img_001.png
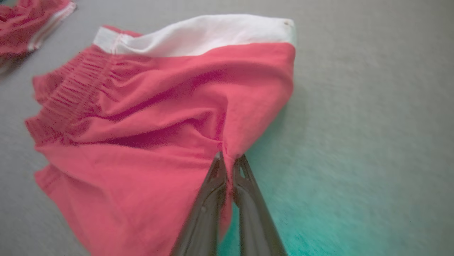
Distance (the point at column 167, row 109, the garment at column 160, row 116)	0.9 cm
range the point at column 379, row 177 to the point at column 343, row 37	13.7 cm
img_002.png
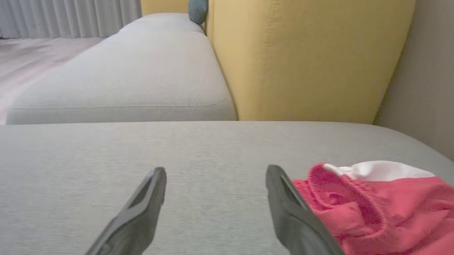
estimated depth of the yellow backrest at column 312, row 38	49.1 cm
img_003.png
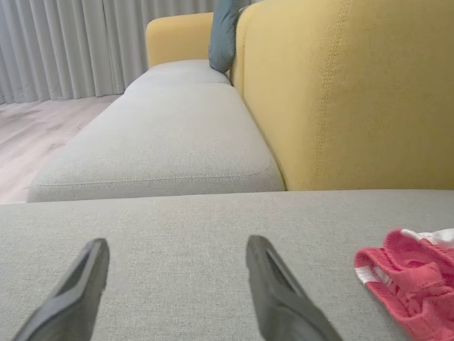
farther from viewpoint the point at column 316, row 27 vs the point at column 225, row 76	The point at column 225, row 76
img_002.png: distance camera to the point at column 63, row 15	325.6 cm
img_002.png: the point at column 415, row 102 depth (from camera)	52.1 cm
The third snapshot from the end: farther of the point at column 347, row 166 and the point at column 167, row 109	The point at column 167, row 109
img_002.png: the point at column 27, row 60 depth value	223.6 cm
